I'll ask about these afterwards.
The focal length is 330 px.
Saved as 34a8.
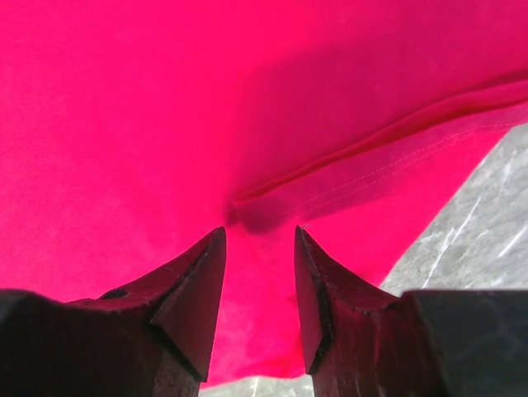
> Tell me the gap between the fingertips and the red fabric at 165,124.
2.5 in
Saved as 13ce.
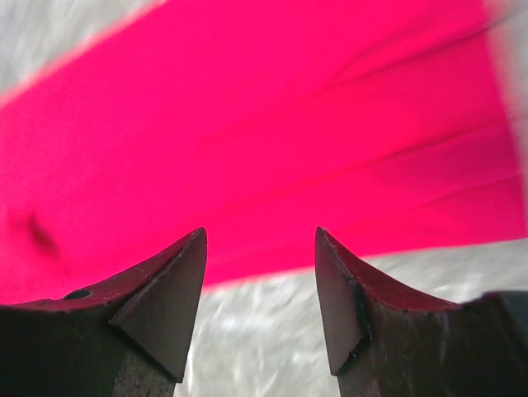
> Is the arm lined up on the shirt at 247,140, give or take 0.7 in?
no
